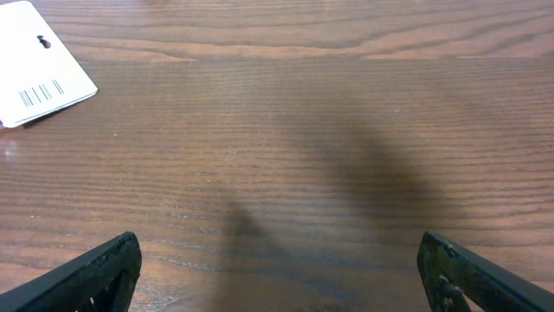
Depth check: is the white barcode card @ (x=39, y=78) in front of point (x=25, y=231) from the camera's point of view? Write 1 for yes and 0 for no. 0
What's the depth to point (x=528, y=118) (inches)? Around 8 inches.
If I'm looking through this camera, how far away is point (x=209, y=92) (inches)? Somewhere near 9 inches.
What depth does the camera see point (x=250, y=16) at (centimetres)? Roughly 27 centimetres from the viewpoint.
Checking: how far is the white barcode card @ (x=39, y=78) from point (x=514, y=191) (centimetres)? They're about 36 centimetres apart.
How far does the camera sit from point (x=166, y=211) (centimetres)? Roughly 17 centimetres.
